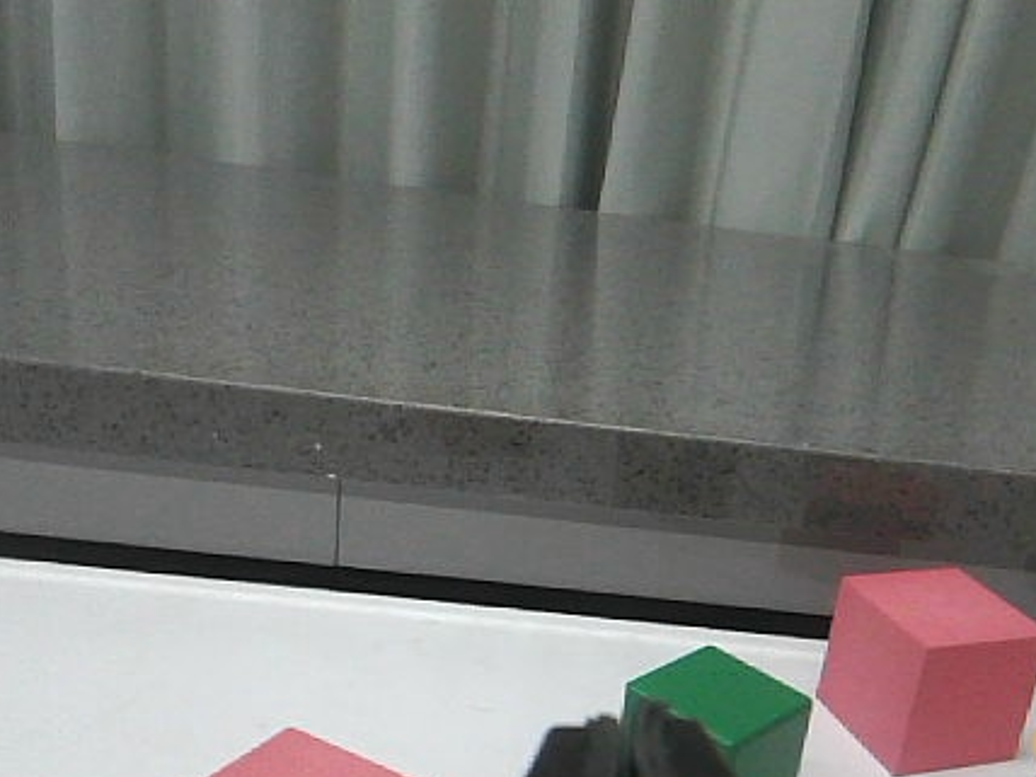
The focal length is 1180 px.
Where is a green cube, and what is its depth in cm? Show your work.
Location: (746, 710)
Endpoints: (653, 673), (799, 763)
Apparent size = √((799 − 653)² + (763 − 673)²) = 172 px
True size ≈ 6.1 cm
Distance = focal length × true size ÷ apparent size = 1180 × 6.1 ÷ 172 = 41.8 cm
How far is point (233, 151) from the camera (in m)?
1.113
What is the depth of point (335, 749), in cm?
34.4
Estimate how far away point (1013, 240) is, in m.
1.198
